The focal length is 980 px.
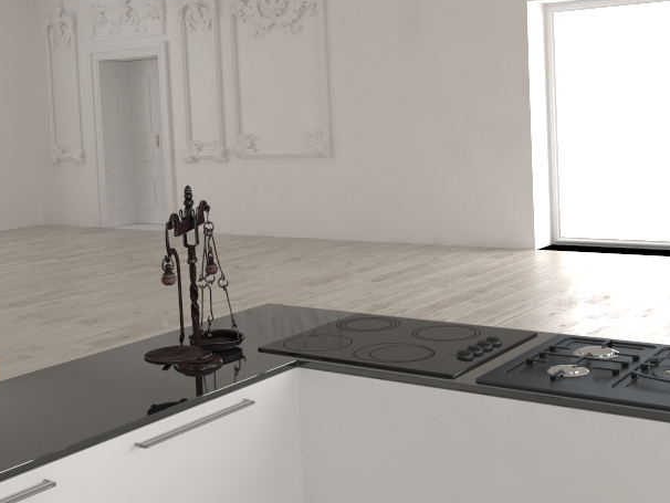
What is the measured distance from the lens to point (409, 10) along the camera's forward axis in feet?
35.3

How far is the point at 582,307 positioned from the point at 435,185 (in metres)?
3.77

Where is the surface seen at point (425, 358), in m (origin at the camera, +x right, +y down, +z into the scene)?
(0.24, 0.28, 2.60)

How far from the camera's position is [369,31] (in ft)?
36.4

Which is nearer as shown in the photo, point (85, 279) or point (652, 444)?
point (652, 444)

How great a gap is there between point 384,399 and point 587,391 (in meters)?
0.53

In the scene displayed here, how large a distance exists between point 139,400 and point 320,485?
23.7 inches

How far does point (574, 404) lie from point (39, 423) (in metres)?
1.19

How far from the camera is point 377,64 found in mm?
11104

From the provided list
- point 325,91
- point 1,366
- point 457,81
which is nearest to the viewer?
point 1,366

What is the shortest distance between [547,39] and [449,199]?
2.03 meters

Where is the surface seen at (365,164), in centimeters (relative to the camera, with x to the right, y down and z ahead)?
(36, -102, 1140)

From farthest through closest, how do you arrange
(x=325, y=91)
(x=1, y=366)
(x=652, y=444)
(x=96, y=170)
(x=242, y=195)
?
1. (x=96, y=170)
2. (x=242, y=195)
3. (x=325, y=91)
4. (x=1, y=366)
5. (x=652, y=444)

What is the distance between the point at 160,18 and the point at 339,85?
306 cm

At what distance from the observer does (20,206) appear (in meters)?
14.7

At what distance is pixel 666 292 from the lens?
7817 millimetres

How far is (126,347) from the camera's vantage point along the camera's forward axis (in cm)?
289

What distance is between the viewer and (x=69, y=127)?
14371 mm

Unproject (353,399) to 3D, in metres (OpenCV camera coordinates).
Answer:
(0.05, 0.38, 2.58)

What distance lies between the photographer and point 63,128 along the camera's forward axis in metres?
14.4

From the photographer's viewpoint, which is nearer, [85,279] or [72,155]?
[85,279]

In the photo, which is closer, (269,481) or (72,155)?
(269,481)

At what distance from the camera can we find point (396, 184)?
1119 cm
